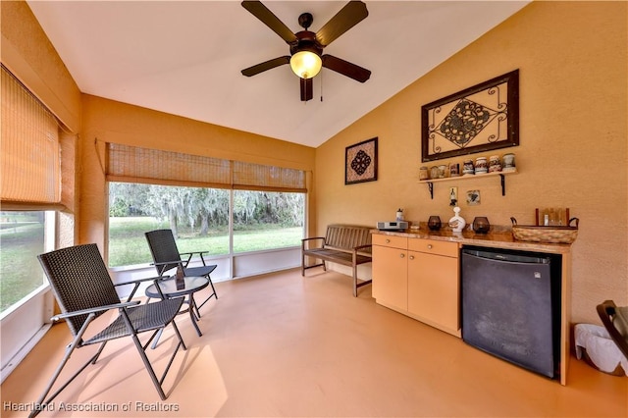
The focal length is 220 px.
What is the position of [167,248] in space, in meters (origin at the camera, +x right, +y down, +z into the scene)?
(-1.81, 0.49, 2.73)

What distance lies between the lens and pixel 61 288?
1435 millimetres

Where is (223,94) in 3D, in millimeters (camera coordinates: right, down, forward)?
(-1165, -1467, 2836)

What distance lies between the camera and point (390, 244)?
8.65ft

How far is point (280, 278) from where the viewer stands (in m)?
3.90

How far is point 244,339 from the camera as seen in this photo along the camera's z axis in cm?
213

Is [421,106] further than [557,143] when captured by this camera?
Yes

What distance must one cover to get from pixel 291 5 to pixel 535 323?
3145mm

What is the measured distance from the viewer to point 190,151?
10.9 ft

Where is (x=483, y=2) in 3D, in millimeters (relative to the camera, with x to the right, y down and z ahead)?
(1566, -1911, 2045)

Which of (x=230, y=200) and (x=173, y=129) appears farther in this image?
(x=230, y=200)

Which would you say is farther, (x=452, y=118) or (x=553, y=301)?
(x=452, y=118)

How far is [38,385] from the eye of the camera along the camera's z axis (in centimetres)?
156

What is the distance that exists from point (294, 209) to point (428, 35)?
11.0ft

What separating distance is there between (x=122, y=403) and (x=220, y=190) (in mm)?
2815

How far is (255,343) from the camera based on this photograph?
2051mm

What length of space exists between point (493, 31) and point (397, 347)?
11.0ft

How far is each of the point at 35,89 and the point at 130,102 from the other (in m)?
1.25

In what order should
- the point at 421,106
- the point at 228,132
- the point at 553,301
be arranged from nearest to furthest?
the point at 553,301 < the point at 421,106 < the point at 228,132

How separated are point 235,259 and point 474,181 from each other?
3681mm

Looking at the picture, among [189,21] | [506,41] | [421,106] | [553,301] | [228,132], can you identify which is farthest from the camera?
[228,132]

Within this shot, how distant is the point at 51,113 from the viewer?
2086 millimetres

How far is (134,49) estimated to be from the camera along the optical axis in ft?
6.77
